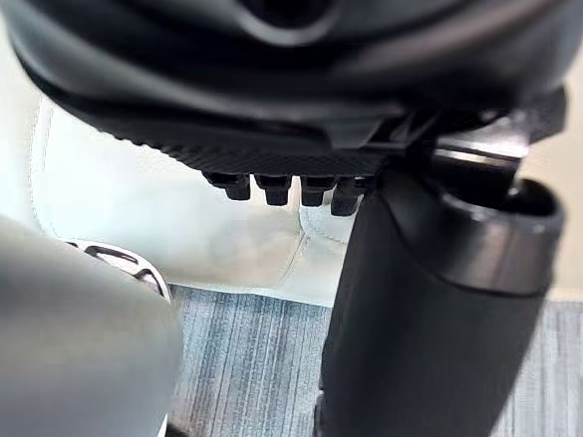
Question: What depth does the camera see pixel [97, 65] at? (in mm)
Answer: 46 mm

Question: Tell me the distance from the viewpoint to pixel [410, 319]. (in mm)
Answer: 48 mm

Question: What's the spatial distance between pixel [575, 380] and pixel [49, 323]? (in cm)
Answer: 102.6 cm

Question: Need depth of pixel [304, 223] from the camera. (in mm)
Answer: 198 mm

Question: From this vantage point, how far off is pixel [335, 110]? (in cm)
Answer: 4.8 cm

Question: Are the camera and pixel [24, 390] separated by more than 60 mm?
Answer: yes

